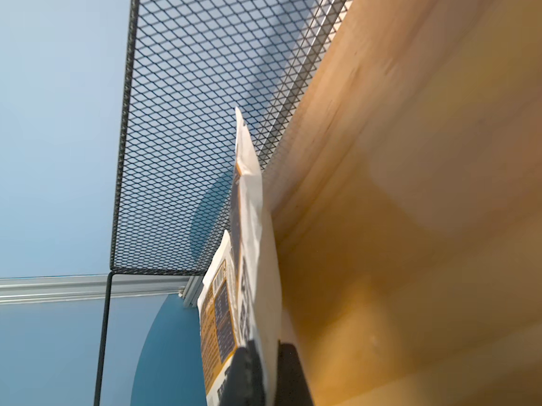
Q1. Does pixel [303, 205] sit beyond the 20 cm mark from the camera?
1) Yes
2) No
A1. 2

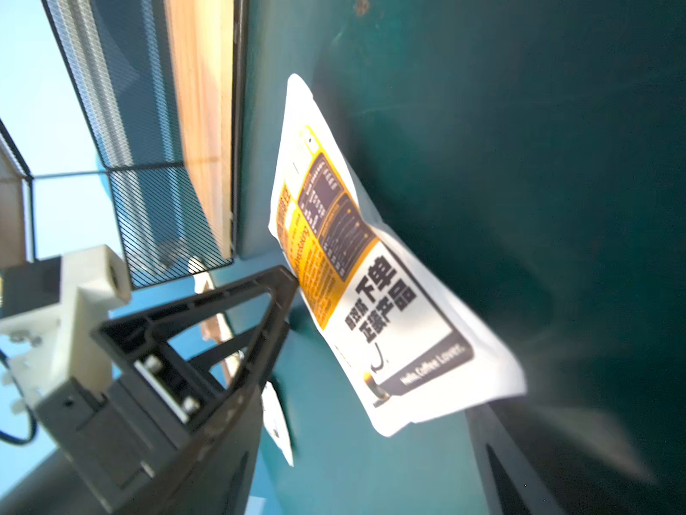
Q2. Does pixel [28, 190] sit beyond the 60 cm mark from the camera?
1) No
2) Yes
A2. 1

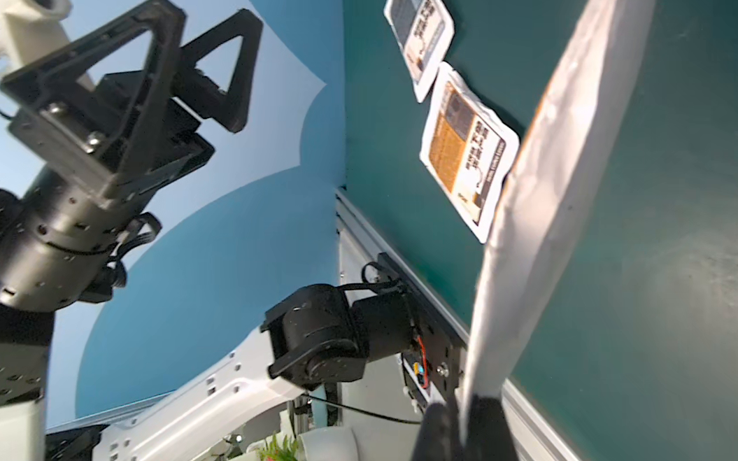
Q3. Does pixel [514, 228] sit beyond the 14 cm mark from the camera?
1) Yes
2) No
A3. 2

